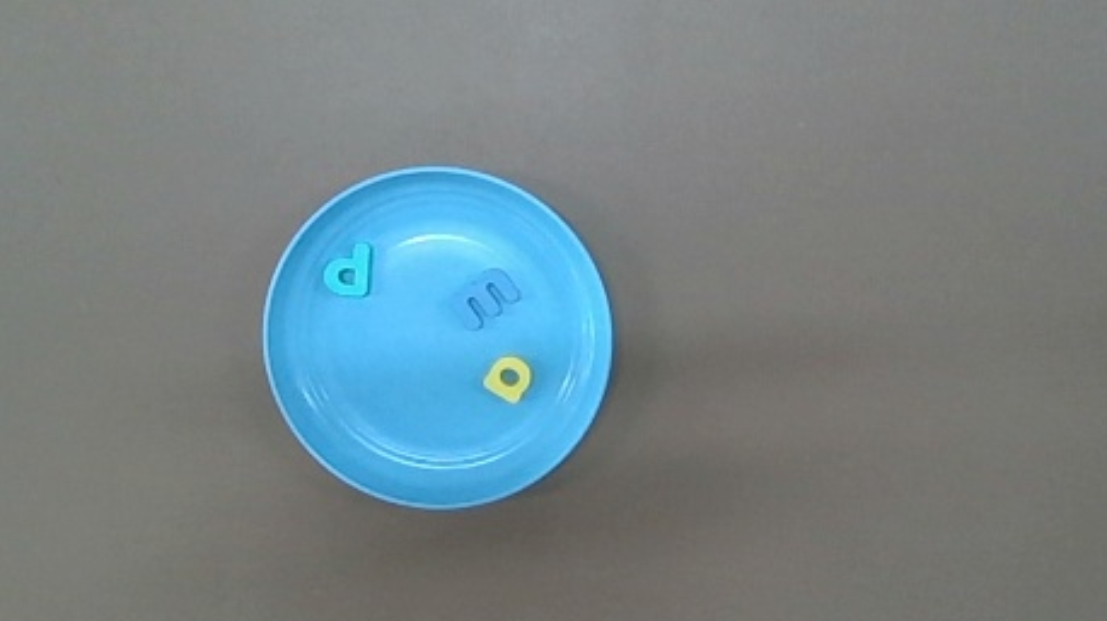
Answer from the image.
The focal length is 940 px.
For my lab report, what is the width of the round mid-blue glossy plate at pixel [436, 315] in inches? A rough figure will do. Reply in plain English. -> Close to 8 inches.
i need the depth for the round mid-blue glossy plate at pixel [436, 315]
[inches] A rough figure will do. Reply in plain English. -> Its depth is about 22 inches.
